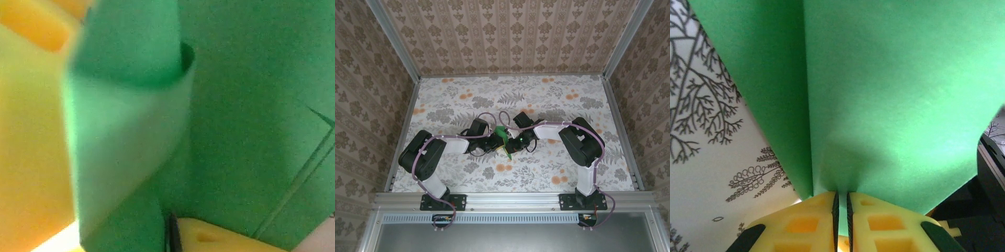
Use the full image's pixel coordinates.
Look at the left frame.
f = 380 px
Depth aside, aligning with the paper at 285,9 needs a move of 2.2 centimeters right and 5.6 centimeters up.
